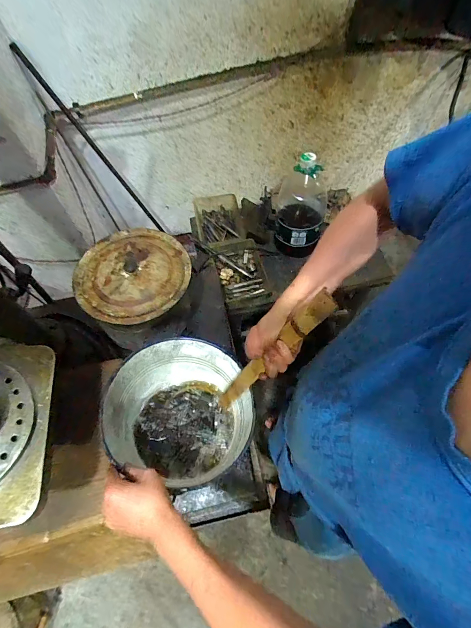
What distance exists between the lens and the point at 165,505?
381 mm

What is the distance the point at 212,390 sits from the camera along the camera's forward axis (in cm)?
64.9

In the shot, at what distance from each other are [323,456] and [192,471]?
310 millimetres

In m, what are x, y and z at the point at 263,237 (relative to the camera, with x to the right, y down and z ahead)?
(0.110, -0.307, 1.255)

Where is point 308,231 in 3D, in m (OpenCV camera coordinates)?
(0.256, -0.289, 1.107)

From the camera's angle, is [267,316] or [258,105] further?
[258,105]

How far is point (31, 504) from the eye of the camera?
0.440 m

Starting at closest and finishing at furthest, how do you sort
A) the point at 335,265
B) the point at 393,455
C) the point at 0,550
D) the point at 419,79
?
the point at 393,455 < the point at 335,265 < the point at 0,550 < the point at 419,79

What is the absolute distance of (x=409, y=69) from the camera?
1141mm

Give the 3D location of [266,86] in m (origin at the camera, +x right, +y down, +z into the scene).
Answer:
(0.106, -0.781, 1.079)

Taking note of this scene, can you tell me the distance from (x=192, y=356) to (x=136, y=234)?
1.172 feet

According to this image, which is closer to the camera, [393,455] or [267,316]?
[393,455]

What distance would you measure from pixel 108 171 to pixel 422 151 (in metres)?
1.185

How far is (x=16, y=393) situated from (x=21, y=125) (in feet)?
2.376

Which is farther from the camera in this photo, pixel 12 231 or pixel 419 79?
pixel 419 79

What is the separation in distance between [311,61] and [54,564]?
5.036 ft

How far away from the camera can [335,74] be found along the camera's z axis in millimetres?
1103

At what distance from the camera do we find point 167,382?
65.8cm

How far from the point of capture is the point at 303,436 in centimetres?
39.4

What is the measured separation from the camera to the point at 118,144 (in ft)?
3.684

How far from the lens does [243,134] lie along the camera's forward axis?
121.8cm

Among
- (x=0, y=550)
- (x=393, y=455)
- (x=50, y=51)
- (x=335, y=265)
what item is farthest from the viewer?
(x=50, y=51)

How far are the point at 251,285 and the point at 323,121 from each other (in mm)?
752
